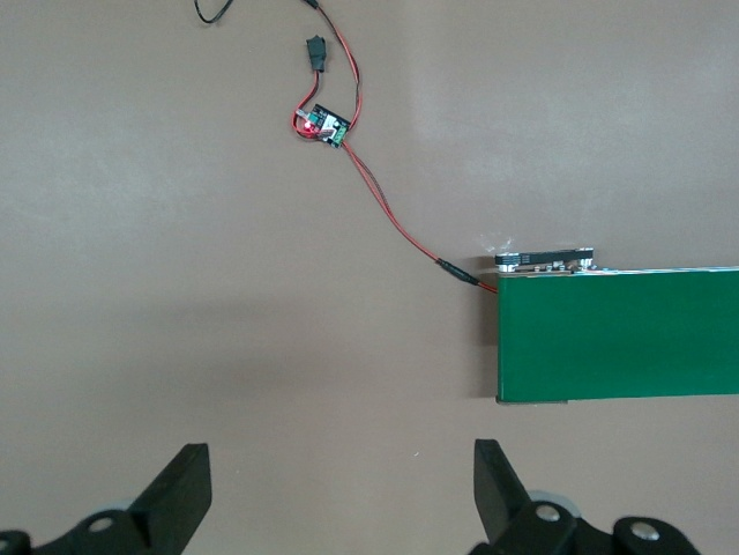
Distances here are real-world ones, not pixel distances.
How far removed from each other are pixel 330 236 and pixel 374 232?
0.056m

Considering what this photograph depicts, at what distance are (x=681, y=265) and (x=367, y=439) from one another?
469 mm

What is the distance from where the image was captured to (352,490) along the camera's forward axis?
2.048 ft

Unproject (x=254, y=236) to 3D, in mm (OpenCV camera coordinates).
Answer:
(-153, -59, 577)

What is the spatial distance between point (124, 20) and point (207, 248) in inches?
11.49

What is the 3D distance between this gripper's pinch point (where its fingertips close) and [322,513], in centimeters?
54.0

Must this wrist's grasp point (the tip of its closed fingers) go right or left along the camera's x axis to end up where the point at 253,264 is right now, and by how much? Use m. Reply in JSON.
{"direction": "left", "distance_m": 0.145}

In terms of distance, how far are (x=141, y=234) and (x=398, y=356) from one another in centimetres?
37.4

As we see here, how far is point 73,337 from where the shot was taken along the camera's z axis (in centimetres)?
60.3

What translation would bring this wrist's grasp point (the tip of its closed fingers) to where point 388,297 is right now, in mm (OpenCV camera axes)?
(30, -43, 420)

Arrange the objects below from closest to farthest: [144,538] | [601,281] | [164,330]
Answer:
[144,538]
[601,281]
[164,330]

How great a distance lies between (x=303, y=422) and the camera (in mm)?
612

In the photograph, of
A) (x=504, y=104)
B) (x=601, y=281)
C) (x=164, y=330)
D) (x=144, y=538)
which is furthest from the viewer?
(x=164, y=330)

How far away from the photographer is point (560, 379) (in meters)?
0.520

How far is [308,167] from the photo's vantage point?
1.846ft

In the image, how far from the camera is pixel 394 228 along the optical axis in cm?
57.1

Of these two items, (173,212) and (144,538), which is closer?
(144,538)

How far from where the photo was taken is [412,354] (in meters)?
0.594

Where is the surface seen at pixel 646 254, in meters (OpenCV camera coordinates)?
(0.348, -0.035, 0.566)

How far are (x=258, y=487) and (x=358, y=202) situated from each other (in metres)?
0.419

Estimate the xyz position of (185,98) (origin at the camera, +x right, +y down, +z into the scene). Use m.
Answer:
(-0.234, -0.229, 0.554)

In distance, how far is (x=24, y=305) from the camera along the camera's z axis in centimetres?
59.8

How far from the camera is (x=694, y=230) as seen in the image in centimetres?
55.9

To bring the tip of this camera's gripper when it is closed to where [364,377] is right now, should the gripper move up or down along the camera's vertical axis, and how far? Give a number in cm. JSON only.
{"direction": "down", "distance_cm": 6.5}

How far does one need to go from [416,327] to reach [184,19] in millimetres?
479

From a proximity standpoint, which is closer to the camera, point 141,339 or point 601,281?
point 601,281

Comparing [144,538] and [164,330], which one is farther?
[164,330]
